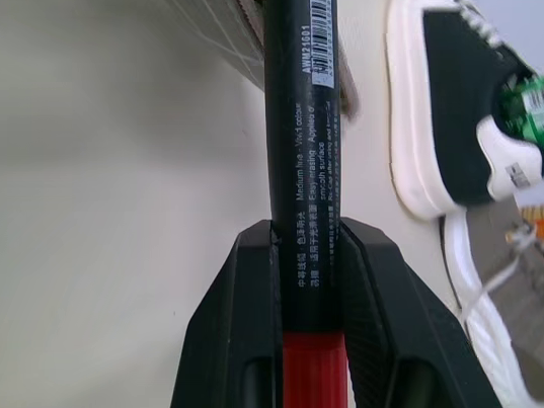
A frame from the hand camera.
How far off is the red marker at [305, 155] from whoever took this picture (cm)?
I'd estimate 8.8 centimeters.
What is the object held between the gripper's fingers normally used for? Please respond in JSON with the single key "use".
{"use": "writing or drawing on a smooth surface such as a whiteboard"}
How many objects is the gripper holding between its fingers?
Just one.
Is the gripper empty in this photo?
No, it is not.
